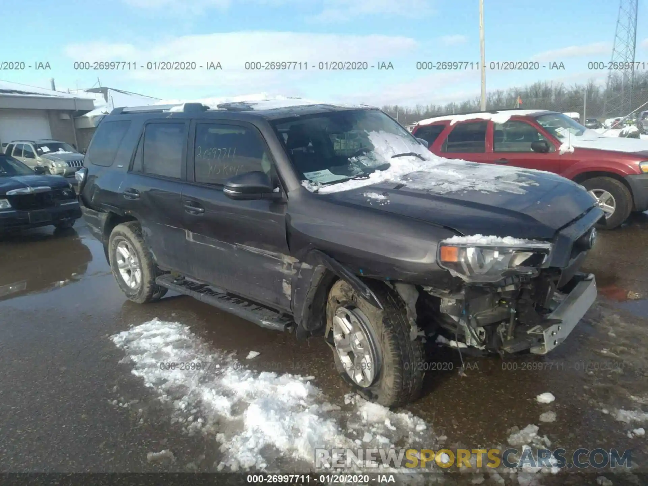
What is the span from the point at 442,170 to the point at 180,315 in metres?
2.94

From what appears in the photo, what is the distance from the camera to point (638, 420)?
290cm

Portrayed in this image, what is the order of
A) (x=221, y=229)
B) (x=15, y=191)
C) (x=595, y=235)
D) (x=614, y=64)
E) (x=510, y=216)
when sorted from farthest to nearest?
(x=614, y=64) → (x=15, y=191) → (x=221, y=229) → (x=595, y=235) → (x=510, y=216)

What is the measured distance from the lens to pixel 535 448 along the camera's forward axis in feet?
9.02

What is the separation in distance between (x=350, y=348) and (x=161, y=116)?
2886 millimetres

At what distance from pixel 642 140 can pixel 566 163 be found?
1.43 metres

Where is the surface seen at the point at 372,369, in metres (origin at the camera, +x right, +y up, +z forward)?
(0.31, -0.81, 3.12)

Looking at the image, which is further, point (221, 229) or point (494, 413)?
point (221, 229)

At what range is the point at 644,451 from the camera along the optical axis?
2652 mm

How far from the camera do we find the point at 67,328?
189 inches

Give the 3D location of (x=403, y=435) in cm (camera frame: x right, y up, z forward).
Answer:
(48, -116, 293)

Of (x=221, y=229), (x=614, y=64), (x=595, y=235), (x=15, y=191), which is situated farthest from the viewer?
(x=614, y=64)

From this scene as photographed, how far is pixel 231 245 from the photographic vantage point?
388 cm

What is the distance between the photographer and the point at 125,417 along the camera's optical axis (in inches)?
129

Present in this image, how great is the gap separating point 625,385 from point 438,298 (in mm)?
1473

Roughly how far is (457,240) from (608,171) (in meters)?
5.45

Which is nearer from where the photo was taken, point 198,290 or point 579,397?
point 579,397

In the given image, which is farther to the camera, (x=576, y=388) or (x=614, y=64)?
(x=614, y=64)

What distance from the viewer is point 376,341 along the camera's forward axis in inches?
120

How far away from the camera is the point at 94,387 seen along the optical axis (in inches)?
145

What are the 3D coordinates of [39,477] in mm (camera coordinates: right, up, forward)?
(-1624, -1343, 2775)

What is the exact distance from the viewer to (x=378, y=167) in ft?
12.6

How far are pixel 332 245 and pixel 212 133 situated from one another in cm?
167
